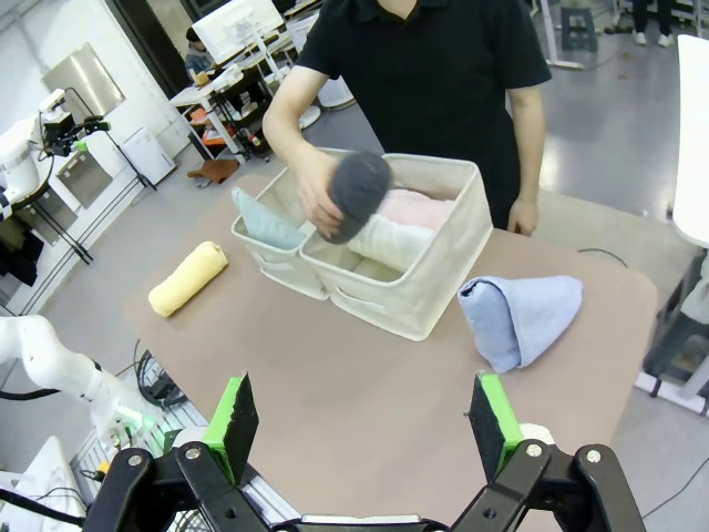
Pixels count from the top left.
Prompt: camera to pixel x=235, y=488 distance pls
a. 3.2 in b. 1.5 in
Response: a. 3.2 in

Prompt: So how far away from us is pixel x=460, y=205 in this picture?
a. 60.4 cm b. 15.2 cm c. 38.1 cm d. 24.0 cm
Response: a. 60.4 cm

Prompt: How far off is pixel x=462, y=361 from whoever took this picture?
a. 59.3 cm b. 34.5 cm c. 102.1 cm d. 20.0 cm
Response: a. 59.3 cm

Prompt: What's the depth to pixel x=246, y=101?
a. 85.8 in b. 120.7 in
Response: b. 120.7 in

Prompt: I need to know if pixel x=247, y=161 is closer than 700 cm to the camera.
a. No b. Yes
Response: b. Yes

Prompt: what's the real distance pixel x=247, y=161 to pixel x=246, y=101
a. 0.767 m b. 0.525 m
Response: b. 0.525 m

